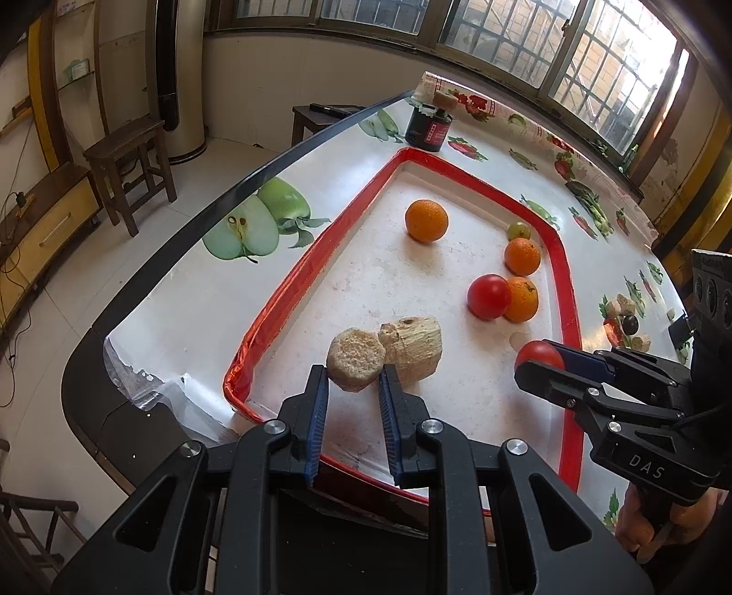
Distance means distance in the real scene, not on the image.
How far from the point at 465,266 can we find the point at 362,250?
0.090 meters

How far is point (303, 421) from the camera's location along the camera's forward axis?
8.2 centimetres

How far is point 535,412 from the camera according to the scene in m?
0.157

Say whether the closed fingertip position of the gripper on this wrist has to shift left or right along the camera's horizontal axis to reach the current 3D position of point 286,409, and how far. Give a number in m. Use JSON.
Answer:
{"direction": "left", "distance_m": 0.023}

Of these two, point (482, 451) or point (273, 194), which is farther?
point (273, 194)

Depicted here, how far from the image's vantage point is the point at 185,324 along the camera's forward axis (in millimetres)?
138

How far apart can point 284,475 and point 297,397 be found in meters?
0.035

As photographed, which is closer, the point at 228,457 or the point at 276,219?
the point at 228,457

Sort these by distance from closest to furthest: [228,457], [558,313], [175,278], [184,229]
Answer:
[228,457] → [175,278] → [184,229] → [558,313]

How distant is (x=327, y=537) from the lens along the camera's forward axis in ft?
0.320

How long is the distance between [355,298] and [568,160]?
732mm

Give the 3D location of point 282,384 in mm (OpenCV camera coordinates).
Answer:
(-36, 44, 140)

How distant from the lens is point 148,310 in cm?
12.7

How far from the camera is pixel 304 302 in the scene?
0.170 meters

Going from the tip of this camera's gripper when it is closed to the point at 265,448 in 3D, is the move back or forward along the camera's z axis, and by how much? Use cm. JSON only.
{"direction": "back", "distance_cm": 6.1}

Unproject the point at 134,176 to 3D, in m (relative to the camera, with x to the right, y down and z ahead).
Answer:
(-1.428, -0.812, 1.311)

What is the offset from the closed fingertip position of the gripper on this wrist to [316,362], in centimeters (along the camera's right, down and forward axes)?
(-1.9, -0.1, 2.1)

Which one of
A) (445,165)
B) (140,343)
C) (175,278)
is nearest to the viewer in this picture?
(140,343)

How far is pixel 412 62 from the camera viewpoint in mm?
975

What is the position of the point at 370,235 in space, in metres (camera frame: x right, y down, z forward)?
(0.015, -0.052, 0.219)

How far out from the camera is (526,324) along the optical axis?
201 millimetres

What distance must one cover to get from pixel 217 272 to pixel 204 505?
13.6 cm

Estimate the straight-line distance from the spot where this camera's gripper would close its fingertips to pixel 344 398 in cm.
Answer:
2.1

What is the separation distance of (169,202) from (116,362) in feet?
5.047

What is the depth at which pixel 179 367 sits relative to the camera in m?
0.128

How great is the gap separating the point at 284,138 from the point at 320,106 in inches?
24.19

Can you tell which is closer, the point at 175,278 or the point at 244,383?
the point at 244,383
